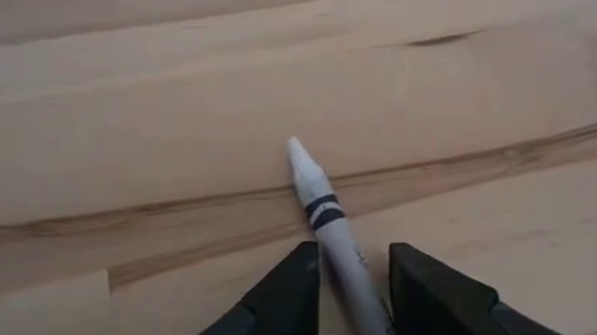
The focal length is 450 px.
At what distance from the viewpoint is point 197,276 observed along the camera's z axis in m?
0.104

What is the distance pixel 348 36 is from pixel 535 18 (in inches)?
2.51

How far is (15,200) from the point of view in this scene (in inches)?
4.11

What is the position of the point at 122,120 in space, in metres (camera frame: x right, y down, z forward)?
(-0.044, -0.012, 0.114)

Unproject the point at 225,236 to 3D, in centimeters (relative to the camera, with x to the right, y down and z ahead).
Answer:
(-1.7, 1.7, 10.7)

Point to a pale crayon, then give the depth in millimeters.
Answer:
(317, 195), 108 millimeters

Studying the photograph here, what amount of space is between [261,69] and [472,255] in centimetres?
7.5

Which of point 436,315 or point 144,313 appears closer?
point 436,315

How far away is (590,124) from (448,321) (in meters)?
0.098

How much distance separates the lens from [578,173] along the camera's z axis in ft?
0.410

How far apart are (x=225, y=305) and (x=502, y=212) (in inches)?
3.00

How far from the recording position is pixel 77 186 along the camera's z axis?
4.21 inches

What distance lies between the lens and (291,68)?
0.124 metres

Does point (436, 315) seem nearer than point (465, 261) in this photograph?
Yes

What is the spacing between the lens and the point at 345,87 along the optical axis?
12.4 centimetres

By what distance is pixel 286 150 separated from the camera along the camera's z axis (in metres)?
0.116

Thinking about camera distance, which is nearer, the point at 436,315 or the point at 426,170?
the point at 436,315

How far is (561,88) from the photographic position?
13.4 cm
